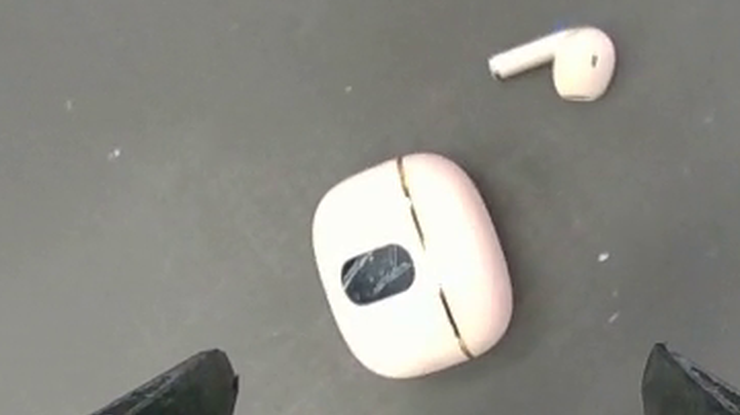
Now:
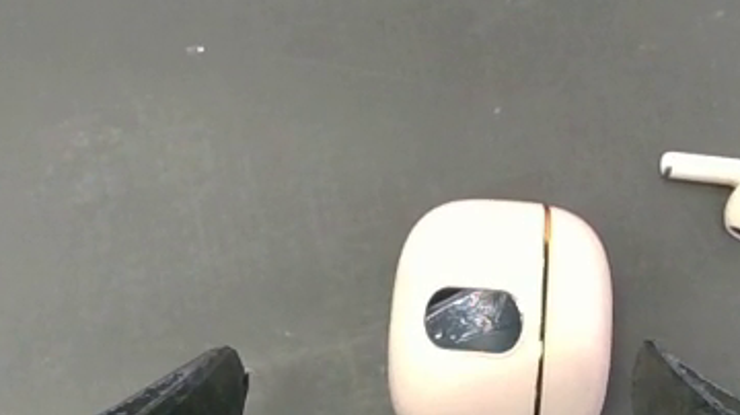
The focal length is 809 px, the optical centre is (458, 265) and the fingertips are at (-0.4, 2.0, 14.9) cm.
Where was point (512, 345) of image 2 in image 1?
[413, 280]
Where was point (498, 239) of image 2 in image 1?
[371, 204]
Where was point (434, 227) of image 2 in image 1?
[324, 214]
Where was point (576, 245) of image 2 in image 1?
[432, 182]
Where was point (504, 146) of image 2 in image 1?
[366, 115]
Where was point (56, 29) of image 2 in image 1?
[17, 188]
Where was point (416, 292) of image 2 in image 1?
[329, 272]
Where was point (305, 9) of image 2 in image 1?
[173, 81]
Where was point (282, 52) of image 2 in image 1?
[174, 123]
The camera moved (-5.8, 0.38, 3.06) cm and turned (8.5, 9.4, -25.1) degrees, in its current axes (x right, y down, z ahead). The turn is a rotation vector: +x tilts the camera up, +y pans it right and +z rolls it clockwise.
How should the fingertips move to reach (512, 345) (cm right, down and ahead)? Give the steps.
Match in image 1: (413, 280)
Lens distortion: small
Corrected for the turn = (413, 280) rotated by (-8.5, -9.4, 25.1) degrees = (251, 349)
Disparity in x = 251 − 512 = -261 px
Pixels from centre = 251 − 458 = -207 px
Depth = (focal length × move right − pixels from centre × move ahead) ÷ disparity = (809 × (-5.8) − (-207) × 3.06) ÷ (-261) = (-4692.2 − (-633.42)) ÷ (-261) = -4058.78 ÷ (-261) = 15.6 cm
Right of the camera = (x − centre x) × depth ÷ focal length = (512 − 458) × 15.6 ÷ 809 = 1.0 cm
Down from the camera = (y − centre y) × depth ÷ focal length = (345 − 265) × 15.6 ÷ 809 = 1.5 cm
Offset = (right, down, depth) − fingertips = (1.0, 1.5, 15.6) − (-0.4, 2.0, 14.9) = (1.4, -0.5, 0.7) cm
Would closing now pinch that exact spot? maybe
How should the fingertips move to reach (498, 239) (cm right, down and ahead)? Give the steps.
Match in image 1: (371, 204)
Lens distortion: small
Corrected for the turn = (371, 204) rotated by (-8.5, -9.4, 25.1) degrees = (247, 259)
Disparity in x = 247 − 498 = -251 px
Pixels from centre = 247 − 458 = -211 px
Depth = (focal length × move right − pixels from centre × move ahead) ÷ disparity = (809 × (-5.8) − (-211) × 3.06) ÷ (-251) = (-4692.2 − (-645.66)) ÷ (-251) = -4046.54 ÷ (-251) = 16.1 cm
Right of the camera = (x − centre x) × depth ÷ focal length = (498 − 458) × 16.1 ÷ 809 = 0.8 cm
Down from the camera = (y − centre y) × depth ÷ focal length = (239 − 265) × 16.1 ÷ 809 = -0.5 cm
Offset = (right, down, depth) − fingertips = (0.8, -0.5, 16.1) − (-0.4, 2.0, 14.9) = (1.2, -2.5, 1.2) cm
Would closing now pinch that exact spot? no
